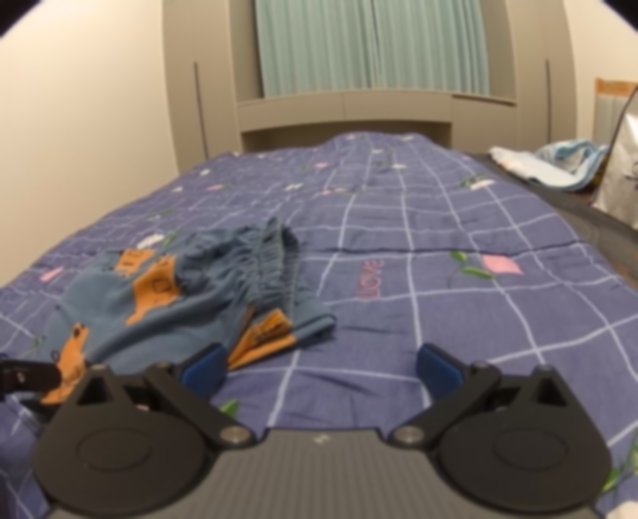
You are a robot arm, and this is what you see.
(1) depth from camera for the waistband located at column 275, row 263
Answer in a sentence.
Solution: It's 18.2 cm away.
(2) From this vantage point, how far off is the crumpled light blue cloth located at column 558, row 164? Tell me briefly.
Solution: Roughly 74.3 cm from the viewpoint.
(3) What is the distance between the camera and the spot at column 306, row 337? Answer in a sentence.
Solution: Its depth is about 16.0 cm.
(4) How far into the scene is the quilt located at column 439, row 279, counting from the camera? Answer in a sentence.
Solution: I'd say 20.8 cm.
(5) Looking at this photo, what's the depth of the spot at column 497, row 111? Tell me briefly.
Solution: About 140.8 cm from the camera.
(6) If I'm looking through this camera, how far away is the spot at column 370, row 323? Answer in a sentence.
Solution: It's about 17.5 cm away.
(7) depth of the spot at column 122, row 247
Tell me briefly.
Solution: Estimated at 37.8 cm.
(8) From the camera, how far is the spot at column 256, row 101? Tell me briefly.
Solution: Close to 163.3 cm.
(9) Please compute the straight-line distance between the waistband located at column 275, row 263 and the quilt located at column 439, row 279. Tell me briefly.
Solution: Best guess: 11.8 cm.
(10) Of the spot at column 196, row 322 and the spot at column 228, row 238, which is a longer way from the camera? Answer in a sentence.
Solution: The spot at column 228, row 238 is further.
